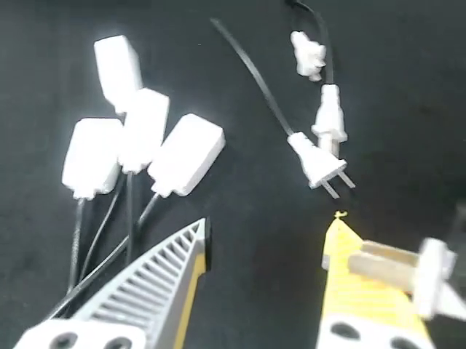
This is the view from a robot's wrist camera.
How wide does the white plug @ (194, 143) measure (cm)? Just the number.
Answer: 3.5
I need the length of the white plug @ (194, 143). Answer in cm. Just the number.
Answer: 5.8
Estimate the camera's range to the white plug @ (194, 143). Answer in cm. Just the number.
Answer: 21.9
